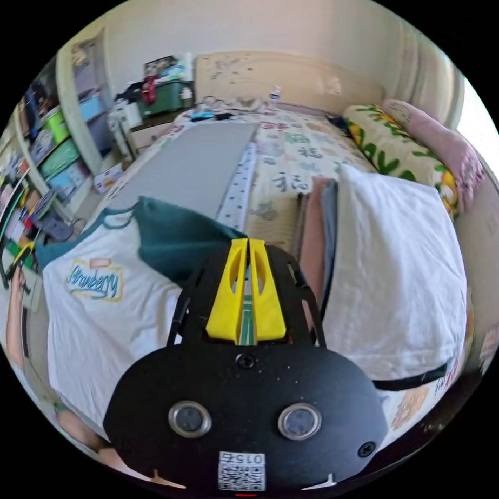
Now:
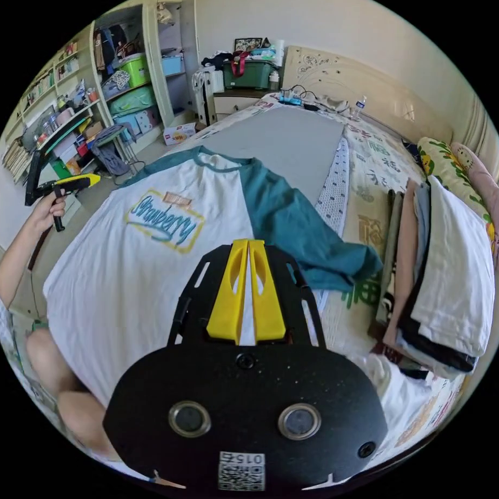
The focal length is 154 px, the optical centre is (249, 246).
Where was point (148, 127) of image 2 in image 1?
[81, 179]
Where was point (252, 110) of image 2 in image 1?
[161, 142]
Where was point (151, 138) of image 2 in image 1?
[85, 191]
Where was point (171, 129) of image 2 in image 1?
[100, 176]
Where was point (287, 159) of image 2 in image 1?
[180, 204]
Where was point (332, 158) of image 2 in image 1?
[230, 178]
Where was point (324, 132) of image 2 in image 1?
[228, 145]
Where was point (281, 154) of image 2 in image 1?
[175, 198]
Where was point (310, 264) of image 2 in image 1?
hidden
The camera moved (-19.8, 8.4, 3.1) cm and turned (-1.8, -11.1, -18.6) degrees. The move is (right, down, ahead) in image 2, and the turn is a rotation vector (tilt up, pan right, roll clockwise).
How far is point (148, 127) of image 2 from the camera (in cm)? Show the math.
Match in image 1: (81, 179)
Lens distortion: too large to triangulate
Depth by eye ≈ 156.5 cm
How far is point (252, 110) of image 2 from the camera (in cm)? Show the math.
Match in image 1: (161, 142)
Lens distortion: too large to triangulate
Depth by eye ≈ 80.1 cm
